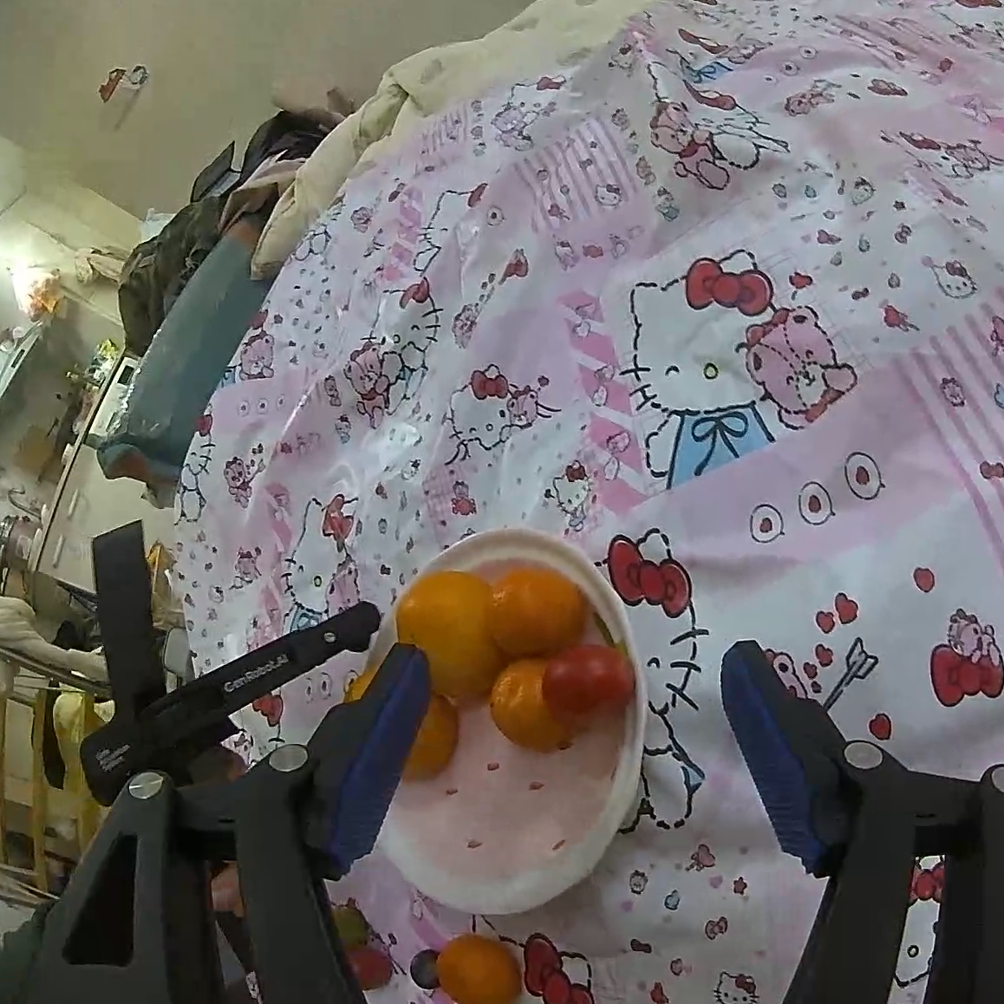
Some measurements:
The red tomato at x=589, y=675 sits 19.5 cm from the camera.
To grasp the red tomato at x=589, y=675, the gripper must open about 2.6 cm.
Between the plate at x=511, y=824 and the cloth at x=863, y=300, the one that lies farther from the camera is the plate.
